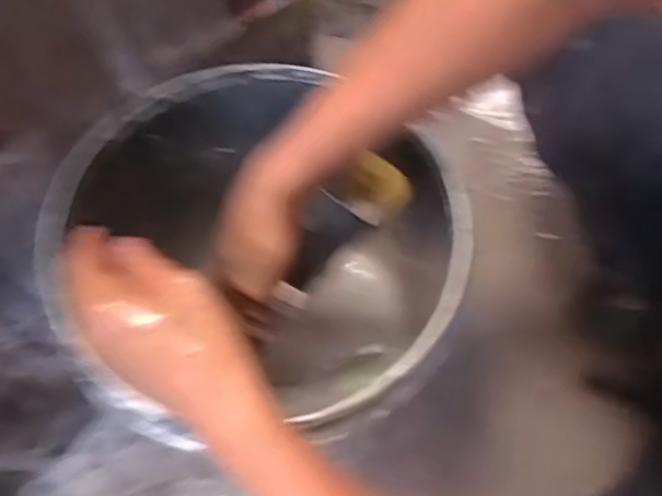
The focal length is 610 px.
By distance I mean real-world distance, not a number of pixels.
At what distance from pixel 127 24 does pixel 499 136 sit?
0.582 meters

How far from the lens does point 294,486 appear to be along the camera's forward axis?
1.068 ft

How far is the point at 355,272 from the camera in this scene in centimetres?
70.1

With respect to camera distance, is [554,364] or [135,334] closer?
[135,334]

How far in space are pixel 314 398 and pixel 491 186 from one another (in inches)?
17.16

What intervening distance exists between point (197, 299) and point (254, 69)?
23.6 centimetres

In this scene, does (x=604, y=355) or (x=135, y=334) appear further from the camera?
(x=604, y=355)

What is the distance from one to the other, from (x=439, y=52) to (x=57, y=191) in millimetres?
301

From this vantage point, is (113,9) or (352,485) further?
(113,9)

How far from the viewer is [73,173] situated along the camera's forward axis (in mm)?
474

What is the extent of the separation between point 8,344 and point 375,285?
1.225 ft

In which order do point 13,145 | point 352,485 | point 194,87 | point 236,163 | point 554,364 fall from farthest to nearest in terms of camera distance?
point 554,364
point 236,163
point 194,87
point 13,145
point 352,485

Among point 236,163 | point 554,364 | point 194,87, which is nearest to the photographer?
point 194,87

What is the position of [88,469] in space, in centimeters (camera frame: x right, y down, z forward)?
(-27.7, 25.2, 69.6)

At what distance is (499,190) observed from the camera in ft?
2.881

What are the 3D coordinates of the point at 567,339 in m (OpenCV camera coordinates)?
(0.300, 0.116, 0.774)

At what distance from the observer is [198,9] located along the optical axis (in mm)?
545

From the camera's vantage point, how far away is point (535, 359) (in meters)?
0.755

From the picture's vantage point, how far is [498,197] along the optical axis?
2.867ft

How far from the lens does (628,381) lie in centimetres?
74.3

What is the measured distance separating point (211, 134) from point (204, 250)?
0.120 m

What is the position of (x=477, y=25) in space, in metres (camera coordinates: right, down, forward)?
(0.085, -0.129, 0.355)

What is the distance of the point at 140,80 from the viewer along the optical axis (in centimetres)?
51.7
